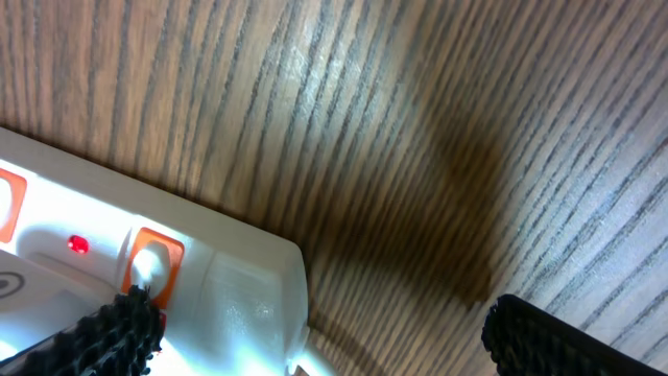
To line up with the red light at column 77, row 243, the gripper must shift left.
Distance from the fingertips to the white power strip at column 100, row 228: 7.2 cm.
The remaining forward travel before the fingers are even with the red light at column 77, row 243 is 1.2 cm.
